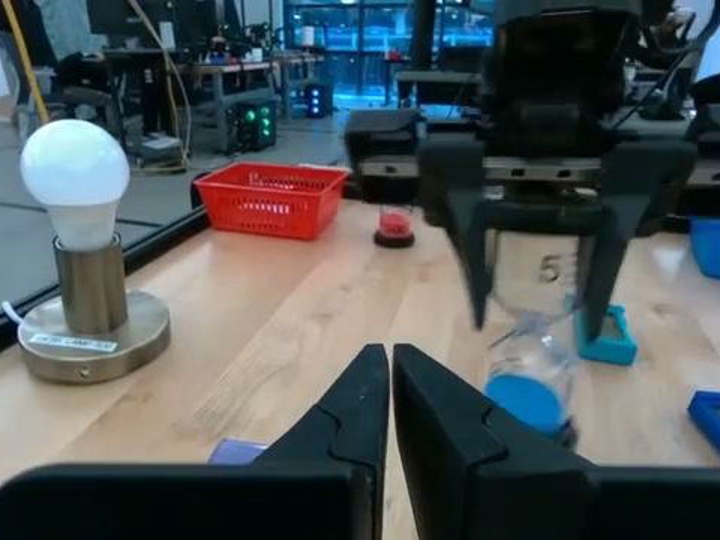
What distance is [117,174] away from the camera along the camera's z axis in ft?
0.966

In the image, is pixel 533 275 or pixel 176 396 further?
pixel 176 396

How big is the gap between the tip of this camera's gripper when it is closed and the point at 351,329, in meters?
0.268

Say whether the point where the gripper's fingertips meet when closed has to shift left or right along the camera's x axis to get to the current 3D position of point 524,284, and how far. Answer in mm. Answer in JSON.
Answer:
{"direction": "right", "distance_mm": 63}

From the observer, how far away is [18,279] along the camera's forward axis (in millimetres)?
2194

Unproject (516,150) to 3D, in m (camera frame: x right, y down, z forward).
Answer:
(0.071, -0.054, 0.225)

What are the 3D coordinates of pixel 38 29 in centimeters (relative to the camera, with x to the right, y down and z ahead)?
(-246.7, -184.6, 361.3)

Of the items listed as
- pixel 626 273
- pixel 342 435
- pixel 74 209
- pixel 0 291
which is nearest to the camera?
pixel 342 435

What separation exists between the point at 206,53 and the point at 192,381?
4.330 metres

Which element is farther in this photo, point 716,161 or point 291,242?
point 291,242

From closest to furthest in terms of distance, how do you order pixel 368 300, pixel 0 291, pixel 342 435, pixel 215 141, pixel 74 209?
pixel 342 435
pixel 74 209
pixel 368 300
pixel 0 291
pixel 215 141

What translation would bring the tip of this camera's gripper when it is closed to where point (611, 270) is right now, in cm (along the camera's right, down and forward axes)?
(9.0, -2.0, 7.9)

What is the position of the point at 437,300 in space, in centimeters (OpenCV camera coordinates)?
(6.6, 2.7, 42.2)

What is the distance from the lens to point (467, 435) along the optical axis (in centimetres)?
6.5

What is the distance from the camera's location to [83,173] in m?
0.274

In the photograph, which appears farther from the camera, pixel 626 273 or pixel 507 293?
pixel 626 273

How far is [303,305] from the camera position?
1.334 ft

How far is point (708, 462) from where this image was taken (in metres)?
0.264

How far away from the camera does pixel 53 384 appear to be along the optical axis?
30.1 centimetres

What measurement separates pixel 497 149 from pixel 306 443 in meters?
0.194

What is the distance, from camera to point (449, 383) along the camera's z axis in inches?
3.30

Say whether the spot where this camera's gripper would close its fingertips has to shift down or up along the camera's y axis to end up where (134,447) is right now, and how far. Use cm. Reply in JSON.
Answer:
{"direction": "down", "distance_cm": 7.6}

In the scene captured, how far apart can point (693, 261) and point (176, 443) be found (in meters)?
0.522

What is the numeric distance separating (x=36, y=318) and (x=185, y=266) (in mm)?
162

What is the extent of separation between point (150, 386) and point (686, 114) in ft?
3.393

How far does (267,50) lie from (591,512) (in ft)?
16.428

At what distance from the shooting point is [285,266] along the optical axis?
1.570ft
